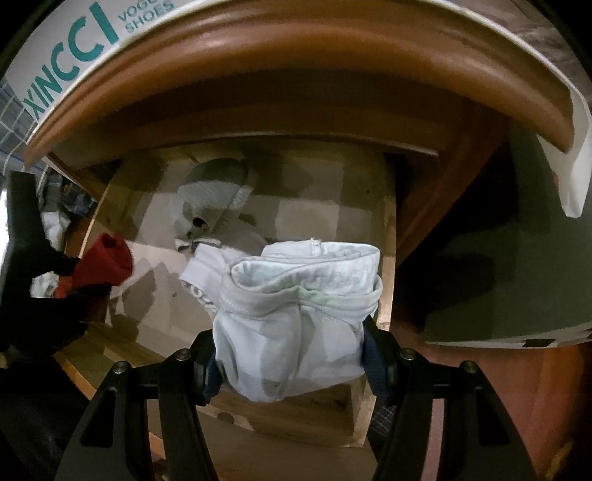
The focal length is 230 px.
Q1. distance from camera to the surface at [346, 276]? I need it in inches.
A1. 3.7

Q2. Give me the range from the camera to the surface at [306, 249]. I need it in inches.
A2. 4.0

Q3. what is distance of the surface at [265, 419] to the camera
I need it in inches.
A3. 5.4

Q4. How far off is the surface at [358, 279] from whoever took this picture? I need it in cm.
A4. 9.4

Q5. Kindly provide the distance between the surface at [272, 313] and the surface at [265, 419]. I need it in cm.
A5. 11.2

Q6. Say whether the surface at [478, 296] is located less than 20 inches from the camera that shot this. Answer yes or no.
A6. yes

